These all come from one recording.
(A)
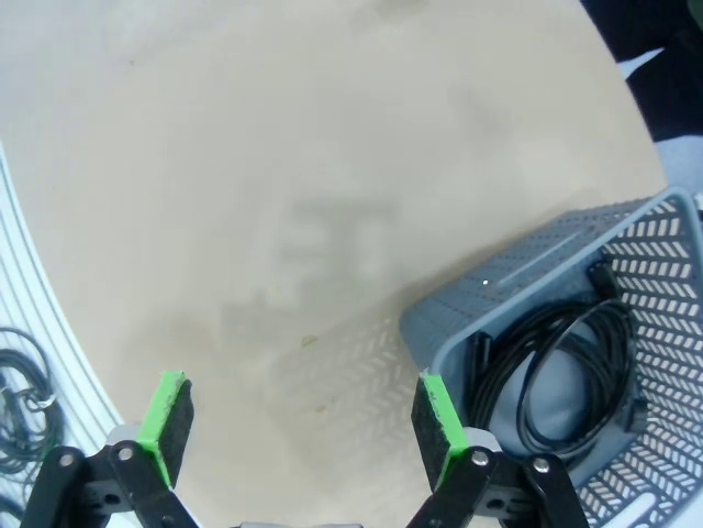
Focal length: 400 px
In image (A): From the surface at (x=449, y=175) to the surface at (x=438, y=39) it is 12.3 cm.
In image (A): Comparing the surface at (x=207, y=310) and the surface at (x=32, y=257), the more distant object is the surface at (x=32, y=257).
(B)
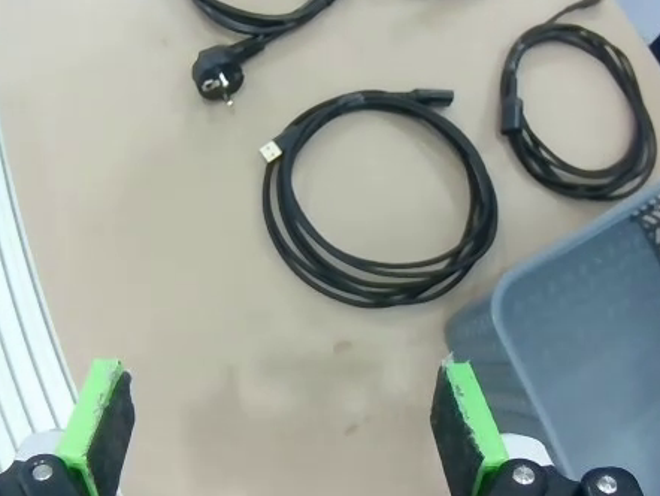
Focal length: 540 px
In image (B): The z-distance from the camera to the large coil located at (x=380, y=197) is 40.3 cm.
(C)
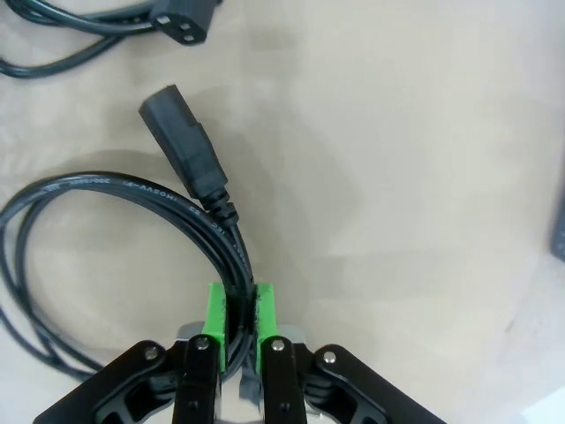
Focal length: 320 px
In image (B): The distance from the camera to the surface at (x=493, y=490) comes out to 7.9 cm.
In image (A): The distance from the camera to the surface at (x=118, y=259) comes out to 29.1 cm.
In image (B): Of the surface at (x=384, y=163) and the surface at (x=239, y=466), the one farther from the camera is the surface at (x=384, y=163).
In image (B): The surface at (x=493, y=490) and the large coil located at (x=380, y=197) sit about 33.3 cm from each other.
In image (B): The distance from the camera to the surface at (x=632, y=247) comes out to 40.5 cm.
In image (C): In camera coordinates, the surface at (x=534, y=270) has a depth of 20.4 cm.
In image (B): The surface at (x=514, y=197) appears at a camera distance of 41.1 cm.
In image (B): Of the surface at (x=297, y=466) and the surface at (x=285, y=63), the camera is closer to the surface at (x=297, y=466).
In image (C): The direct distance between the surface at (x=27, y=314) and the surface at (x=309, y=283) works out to 18.5 cm.
